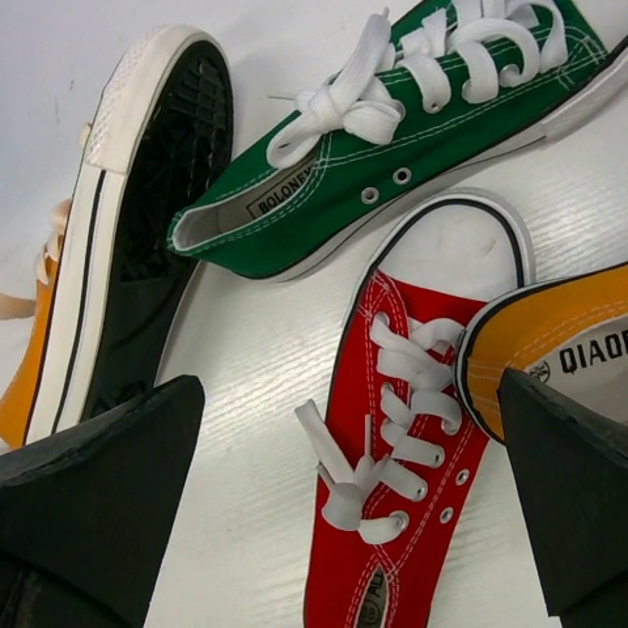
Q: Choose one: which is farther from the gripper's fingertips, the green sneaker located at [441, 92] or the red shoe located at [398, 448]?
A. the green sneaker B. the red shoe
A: A
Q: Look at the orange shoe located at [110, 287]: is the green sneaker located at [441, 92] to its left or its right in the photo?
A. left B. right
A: B
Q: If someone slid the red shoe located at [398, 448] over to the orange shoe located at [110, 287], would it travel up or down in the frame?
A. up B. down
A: A
